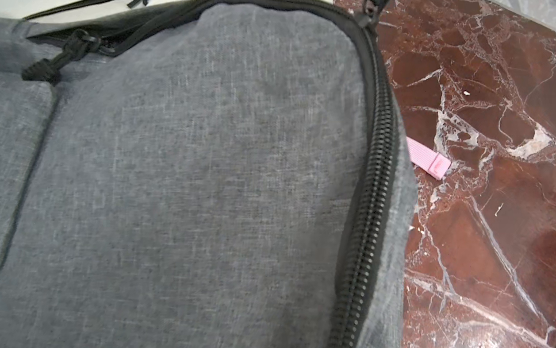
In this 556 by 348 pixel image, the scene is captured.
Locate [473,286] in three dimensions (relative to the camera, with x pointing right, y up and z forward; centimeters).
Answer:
(17.2, -9.2, 22.8)

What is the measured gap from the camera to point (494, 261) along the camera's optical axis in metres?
0.24

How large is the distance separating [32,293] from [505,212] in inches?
13.95

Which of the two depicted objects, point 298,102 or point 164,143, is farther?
point 164,143

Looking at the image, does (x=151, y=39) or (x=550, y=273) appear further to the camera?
(x=550, y=273)

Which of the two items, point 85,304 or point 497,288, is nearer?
point 85,304

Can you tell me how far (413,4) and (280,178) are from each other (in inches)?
17.57

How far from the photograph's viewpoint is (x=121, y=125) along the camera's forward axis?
0.17 m

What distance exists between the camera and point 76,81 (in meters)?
0.22

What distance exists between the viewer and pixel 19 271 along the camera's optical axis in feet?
0.54

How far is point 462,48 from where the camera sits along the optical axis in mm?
386

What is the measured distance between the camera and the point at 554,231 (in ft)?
0.80

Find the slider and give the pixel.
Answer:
(369, 17)

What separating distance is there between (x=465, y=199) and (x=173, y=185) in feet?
0.87

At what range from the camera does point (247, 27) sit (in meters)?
0.15

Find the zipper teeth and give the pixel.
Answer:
[369,213]

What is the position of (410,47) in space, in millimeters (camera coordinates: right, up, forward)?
(182, 161, 395)

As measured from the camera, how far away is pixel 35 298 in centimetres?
15.5

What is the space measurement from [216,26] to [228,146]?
61 millimetres
